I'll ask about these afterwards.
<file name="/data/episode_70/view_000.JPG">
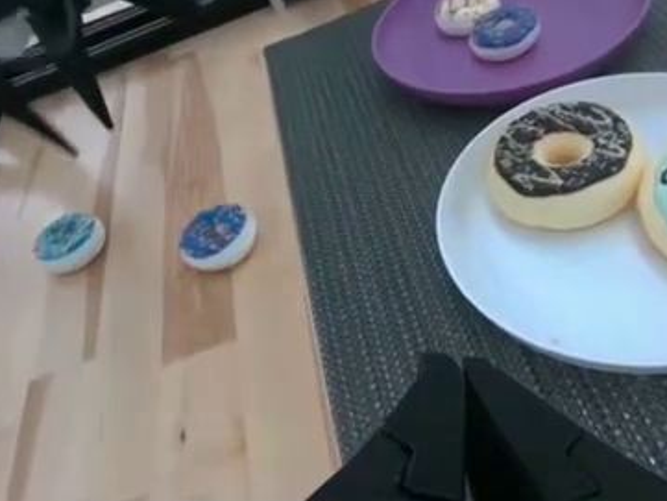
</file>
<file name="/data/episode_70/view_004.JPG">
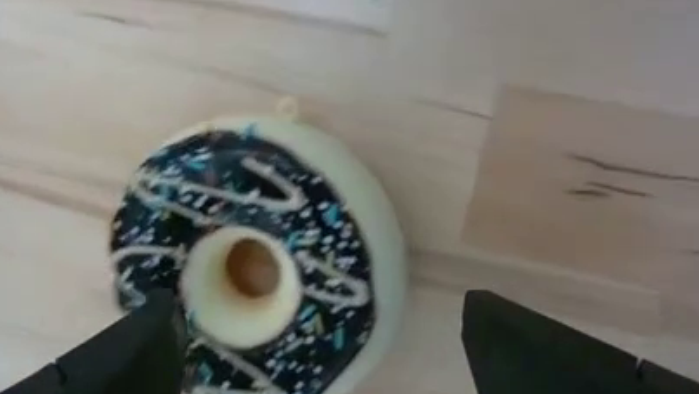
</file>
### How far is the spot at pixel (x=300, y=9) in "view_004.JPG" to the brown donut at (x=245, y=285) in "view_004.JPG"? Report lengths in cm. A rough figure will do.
8 centimetres

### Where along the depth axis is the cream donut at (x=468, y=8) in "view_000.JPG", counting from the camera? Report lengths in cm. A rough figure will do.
About 45 centimetres.

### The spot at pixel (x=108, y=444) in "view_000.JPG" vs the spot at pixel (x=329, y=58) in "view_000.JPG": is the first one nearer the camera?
yes

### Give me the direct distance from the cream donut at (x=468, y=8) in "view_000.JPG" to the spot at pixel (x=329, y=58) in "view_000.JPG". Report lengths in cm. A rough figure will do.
Roughly 12 centimetres.

